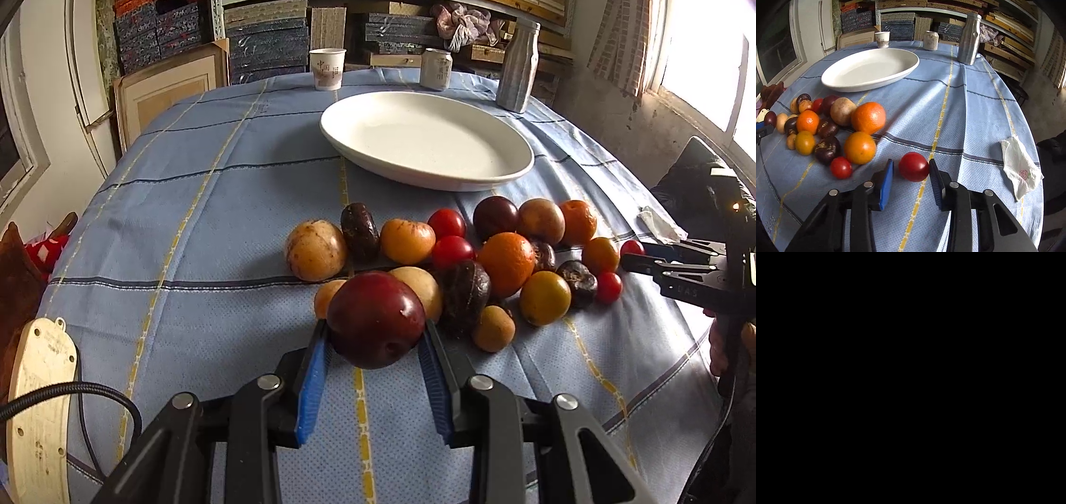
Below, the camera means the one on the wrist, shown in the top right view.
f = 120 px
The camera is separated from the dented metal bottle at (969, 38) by 276mm.
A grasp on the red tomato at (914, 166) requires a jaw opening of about 31mm.
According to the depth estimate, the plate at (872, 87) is 196mm from the camera.
